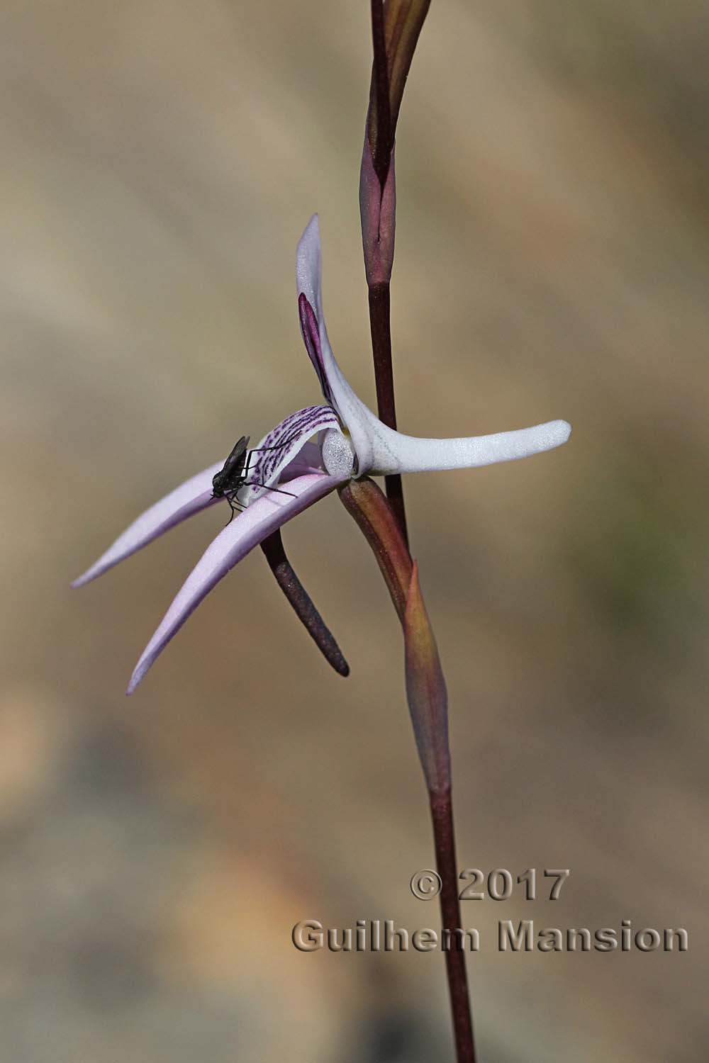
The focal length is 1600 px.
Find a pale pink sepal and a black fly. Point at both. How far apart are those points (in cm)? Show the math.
Pale pink sepal: at (231, 556), depth ≈ 9.5 cm
Black fly: at (238, 475), depth ≈ 10.3 cm
Difference across the image ≈ 0.5 cm
Depth difference = 10.3 − 9.5 = 0.8 cm
Distance = √(difference across the image² + depth difference²) = √(0.5² + 0.8²) = 0.9 cm
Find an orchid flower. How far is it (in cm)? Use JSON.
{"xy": [302, 465], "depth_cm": 10.4}
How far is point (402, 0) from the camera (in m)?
0.096
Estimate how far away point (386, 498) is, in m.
0.101
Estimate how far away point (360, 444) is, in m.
0.099
